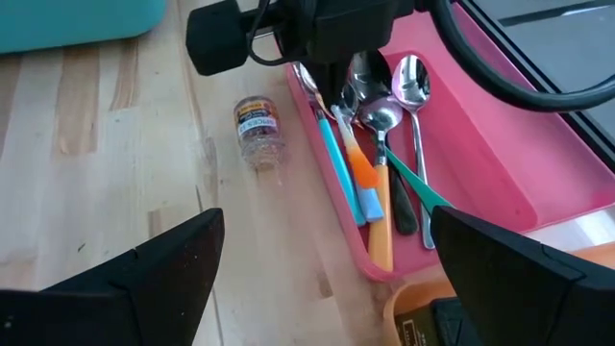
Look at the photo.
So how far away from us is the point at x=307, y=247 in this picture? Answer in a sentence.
It's roughly 255 millimetres from the lens.

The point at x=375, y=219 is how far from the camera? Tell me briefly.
Roughly 247 millimetres from the viewpoint.

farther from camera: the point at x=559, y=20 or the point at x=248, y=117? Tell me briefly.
Farther: the point at x=559, y=20

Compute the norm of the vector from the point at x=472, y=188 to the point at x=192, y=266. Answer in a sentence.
My estimate is 270 millimetres.

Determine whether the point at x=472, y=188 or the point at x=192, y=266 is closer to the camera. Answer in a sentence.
That's the point at x=192, y=266.

